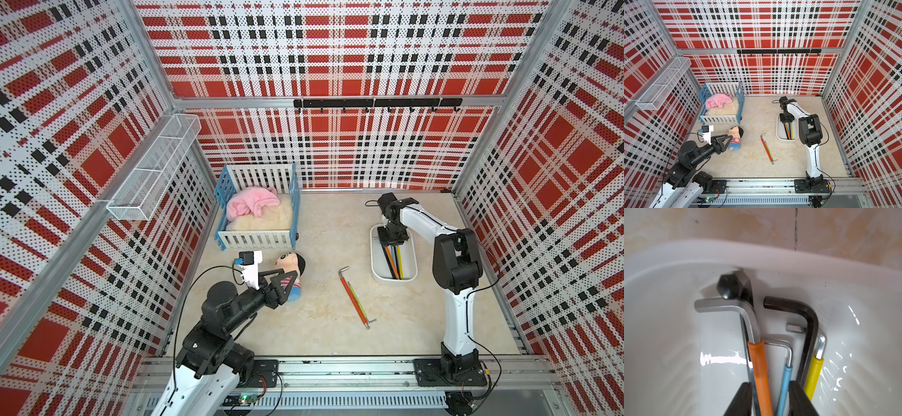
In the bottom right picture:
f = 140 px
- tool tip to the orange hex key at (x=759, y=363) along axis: 14 millimeters
